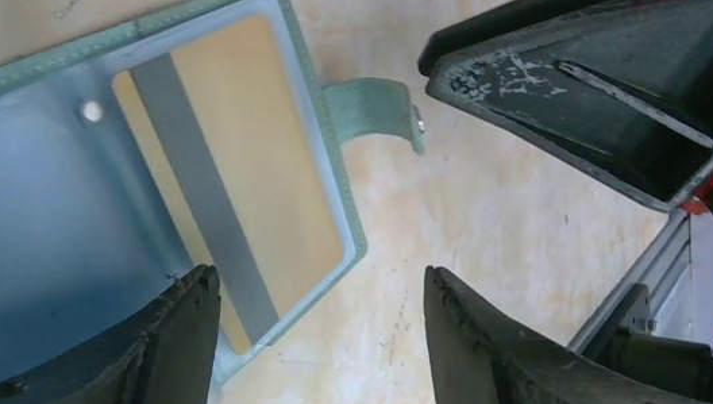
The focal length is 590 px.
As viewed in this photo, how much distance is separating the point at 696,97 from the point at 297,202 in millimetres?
119

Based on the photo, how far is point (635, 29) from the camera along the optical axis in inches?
6.20

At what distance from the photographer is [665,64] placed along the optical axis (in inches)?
6.43

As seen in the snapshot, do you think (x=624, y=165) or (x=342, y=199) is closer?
(x=624, y=165)

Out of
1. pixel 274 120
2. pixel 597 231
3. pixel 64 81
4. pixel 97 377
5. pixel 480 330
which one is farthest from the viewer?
pixel 597 231

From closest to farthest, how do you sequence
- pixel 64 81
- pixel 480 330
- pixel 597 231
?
pixel 480 330 → pixel 64 81 → pixel 597 231

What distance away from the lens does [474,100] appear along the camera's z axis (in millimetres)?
171

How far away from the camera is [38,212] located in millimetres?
123

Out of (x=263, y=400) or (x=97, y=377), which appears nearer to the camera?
(x=97, y=377)

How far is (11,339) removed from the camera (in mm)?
120

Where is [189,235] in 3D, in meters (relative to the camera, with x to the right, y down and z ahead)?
(-0.044, 0.009, 0.152)

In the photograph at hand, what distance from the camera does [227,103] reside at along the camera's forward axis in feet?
0.522

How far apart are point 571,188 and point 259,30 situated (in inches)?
11.49

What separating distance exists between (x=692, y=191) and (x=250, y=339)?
0.441 feet

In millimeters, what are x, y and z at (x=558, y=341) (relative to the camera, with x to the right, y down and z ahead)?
(132, 92, 393)

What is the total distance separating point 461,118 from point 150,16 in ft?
0.555

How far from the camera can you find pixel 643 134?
0.582 feet

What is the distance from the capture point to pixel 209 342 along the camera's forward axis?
5.21 inches

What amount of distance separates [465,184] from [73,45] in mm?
196

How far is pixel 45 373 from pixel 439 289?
81 mm

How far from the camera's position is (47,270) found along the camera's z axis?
125 millimetres

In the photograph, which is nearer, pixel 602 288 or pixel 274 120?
pixel 274 120

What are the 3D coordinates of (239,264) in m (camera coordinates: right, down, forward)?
(-0.034, 0.018, 0.165)
